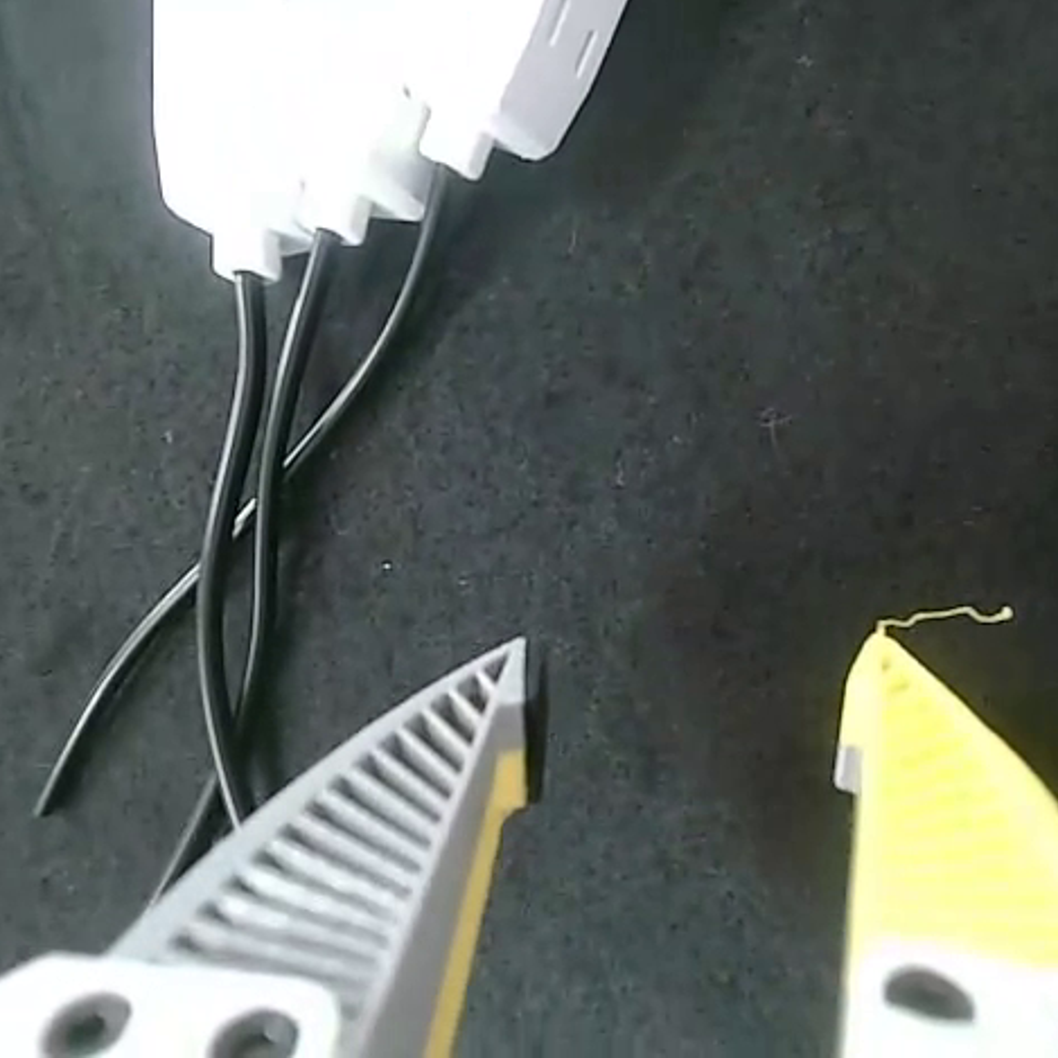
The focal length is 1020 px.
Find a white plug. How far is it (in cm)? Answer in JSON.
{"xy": [312, 93], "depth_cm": 16.3}
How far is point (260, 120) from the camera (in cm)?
16.5
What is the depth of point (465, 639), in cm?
16.8
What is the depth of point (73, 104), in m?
0.215
